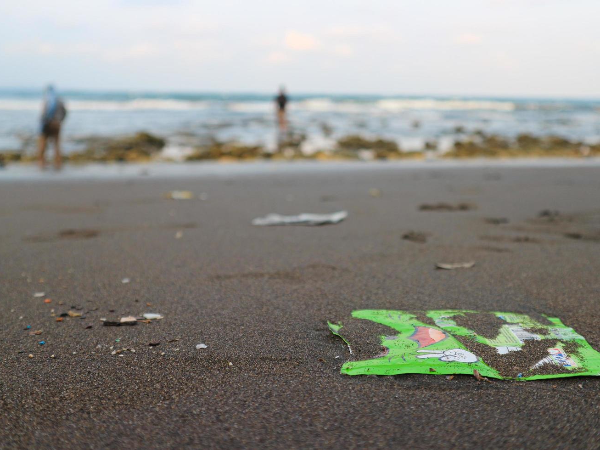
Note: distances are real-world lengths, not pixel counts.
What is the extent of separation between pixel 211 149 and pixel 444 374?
925 centimetres

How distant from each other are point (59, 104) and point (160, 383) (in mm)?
8080

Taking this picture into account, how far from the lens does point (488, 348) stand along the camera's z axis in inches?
70.8

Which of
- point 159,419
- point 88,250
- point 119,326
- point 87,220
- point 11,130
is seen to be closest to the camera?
point 159,419

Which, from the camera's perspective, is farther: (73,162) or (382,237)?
(73,162)

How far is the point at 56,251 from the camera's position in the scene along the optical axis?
10.7ft

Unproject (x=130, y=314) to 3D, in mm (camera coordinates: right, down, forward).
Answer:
(-737, 388, 2221)

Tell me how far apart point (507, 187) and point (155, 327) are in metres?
5.04

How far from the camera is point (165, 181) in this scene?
6653 millimetres

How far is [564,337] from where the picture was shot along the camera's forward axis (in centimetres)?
189

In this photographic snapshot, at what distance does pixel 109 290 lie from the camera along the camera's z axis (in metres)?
2.54

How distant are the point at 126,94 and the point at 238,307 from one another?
61215 millimetres

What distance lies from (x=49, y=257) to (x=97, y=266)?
0.40 metres

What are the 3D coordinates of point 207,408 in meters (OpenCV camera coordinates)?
(-0.27, 0.54, 1.49)

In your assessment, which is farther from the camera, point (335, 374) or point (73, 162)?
point (73, 162)

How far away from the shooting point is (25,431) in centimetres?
140

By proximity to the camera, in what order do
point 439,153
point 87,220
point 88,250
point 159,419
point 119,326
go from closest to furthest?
point 159,419 → point 119,326 → point 88,250 → point 87,220 → point 439,153

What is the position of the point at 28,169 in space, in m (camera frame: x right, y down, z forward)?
(-4.28, -0.87, 8.11)

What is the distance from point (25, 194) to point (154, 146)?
5544 millimetres

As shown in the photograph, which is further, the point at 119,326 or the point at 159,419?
the point at 119,326

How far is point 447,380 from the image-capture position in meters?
1.61

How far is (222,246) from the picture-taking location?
132 inches

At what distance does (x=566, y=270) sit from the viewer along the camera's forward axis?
108 inches
